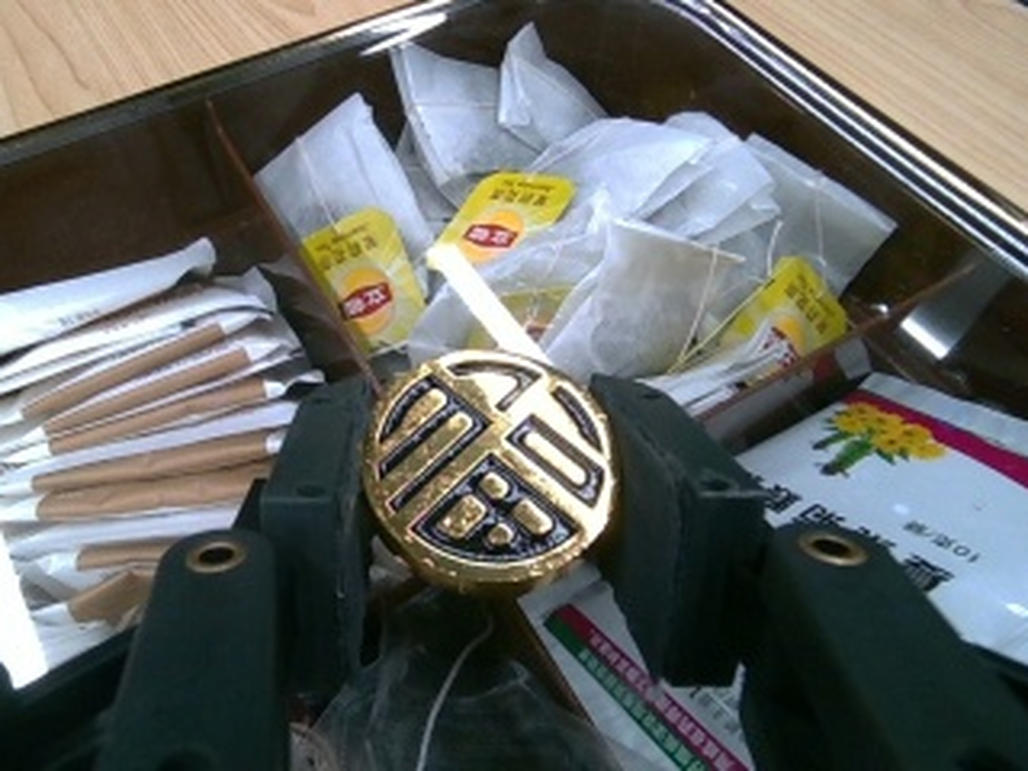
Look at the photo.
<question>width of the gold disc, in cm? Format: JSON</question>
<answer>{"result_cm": 2.8}</answer>
